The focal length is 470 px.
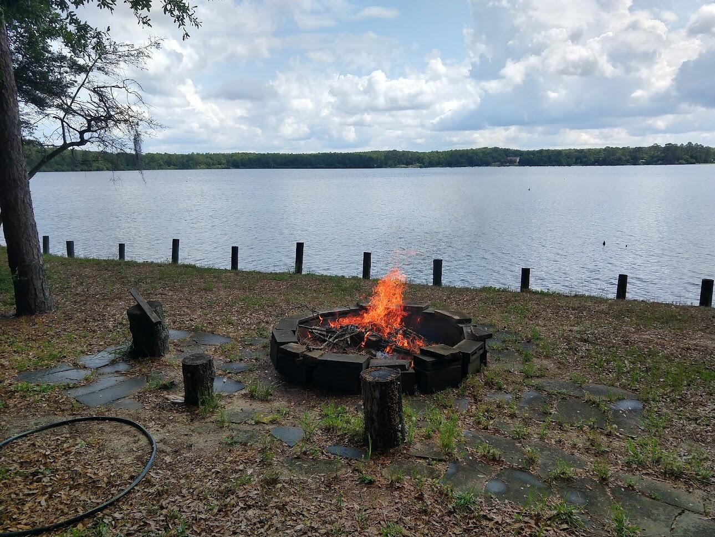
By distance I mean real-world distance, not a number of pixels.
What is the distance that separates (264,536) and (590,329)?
312 inches

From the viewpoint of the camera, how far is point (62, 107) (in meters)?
13.5

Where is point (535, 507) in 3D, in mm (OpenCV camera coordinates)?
(1504, 2016, 3998)

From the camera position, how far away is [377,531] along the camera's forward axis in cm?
373

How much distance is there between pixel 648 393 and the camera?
6.42 m

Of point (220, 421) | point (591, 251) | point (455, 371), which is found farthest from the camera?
point (591, 251)

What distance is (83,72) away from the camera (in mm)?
13523

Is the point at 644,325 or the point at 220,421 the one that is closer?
the point at 220,421

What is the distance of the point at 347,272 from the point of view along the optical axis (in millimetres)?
22078

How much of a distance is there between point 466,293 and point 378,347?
18.5 feet

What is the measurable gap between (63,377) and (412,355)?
4.96 metres

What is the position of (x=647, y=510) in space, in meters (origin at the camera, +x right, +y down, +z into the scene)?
(2.46, 2.05, 4.02)

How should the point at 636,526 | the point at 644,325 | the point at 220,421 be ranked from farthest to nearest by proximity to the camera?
the point at 644,325
the point at 220,421
the point at 636,526

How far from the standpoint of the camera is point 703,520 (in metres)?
3.90

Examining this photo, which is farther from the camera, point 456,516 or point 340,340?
point 340,340

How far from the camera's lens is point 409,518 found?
12.7 feet

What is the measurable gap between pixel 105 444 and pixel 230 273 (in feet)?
33.8

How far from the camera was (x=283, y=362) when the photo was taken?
22.5ft

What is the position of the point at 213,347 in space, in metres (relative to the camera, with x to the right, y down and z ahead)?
(-2.46, 1.35, 8.09)

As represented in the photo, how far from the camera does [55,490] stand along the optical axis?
13.5ft

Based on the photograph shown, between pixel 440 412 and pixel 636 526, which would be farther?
pixel 440 412

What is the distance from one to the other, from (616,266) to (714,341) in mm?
16290

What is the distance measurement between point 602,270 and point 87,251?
27.4 m
